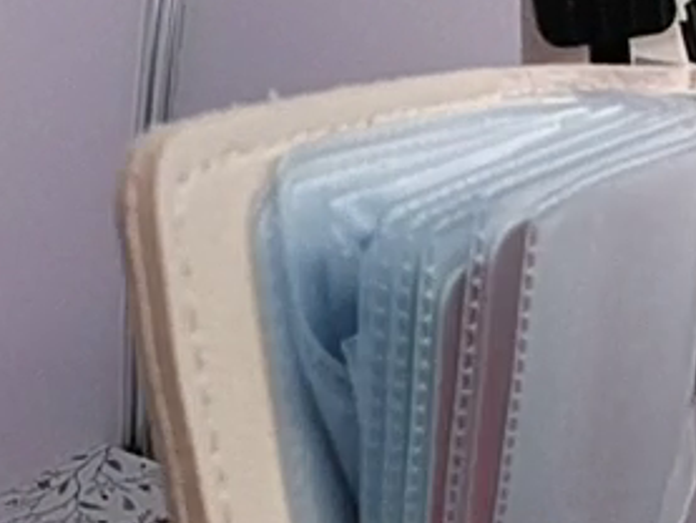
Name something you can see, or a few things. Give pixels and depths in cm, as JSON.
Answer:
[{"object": "cover", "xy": [212, 496], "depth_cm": 6.2}]

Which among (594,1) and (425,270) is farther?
(594,1)

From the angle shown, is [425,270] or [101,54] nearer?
[425,270]

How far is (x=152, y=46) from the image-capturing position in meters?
0.920

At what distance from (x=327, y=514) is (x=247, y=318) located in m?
0.021

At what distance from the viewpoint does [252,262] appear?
63 millimetres

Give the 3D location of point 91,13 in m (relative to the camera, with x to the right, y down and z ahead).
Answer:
(-0.265, -0.253, 0.830)

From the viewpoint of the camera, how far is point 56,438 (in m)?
0.897

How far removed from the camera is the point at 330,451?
2.85 inches

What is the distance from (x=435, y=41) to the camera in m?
0.811

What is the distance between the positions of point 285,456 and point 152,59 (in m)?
0.915

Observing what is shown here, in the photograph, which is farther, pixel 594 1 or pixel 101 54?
pixel 101 54

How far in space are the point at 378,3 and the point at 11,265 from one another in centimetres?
44.5

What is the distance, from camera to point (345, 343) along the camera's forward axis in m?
0.073

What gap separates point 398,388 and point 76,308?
87.8cm

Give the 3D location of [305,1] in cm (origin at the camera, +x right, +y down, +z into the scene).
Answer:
(-4.5, -26.9, 86.0)

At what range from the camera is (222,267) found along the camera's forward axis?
0.061 metres

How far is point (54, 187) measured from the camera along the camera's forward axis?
2.740 feet
